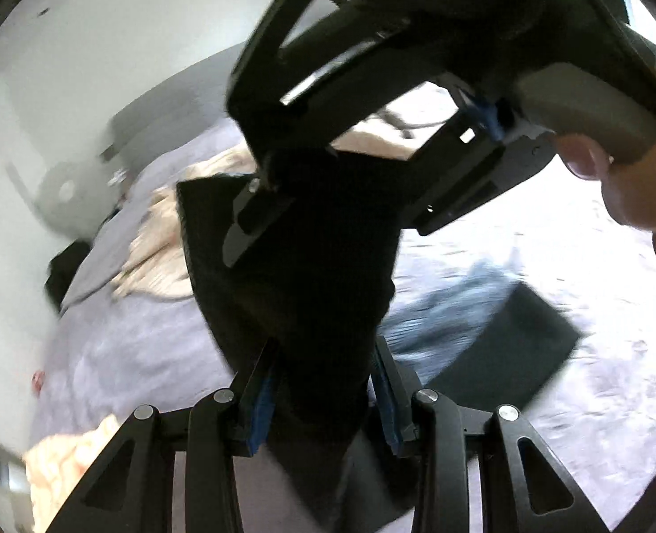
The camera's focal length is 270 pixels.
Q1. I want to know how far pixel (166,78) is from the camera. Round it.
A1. 45 inches

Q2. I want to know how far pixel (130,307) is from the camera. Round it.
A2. 20 inches

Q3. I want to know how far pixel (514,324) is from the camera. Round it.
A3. 10 inches

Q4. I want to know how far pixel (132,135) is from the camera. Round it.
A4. 49 inches

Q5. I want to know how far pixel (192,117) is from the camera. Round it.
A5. 51 inches

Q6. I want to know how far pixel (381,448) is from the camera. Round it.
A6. 9 inches

